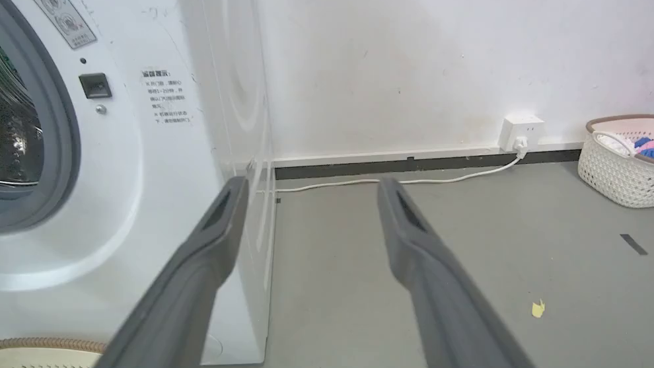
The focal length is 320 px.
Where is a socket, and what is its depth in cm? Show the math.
Location: (524, 125)
Opposite edges: (501, 133), (542, 133)
Span in pixels = 542 − 501 = 41 px
Actual span ≈ 10.7 cm
Distance = focal length × actual span / span in pixels = 320 × 10.7 / 41 = 83.5 cm
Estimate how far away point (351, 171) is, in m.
0.941
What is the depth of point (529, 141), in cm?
87.5
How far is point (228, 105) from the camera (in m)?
0.355
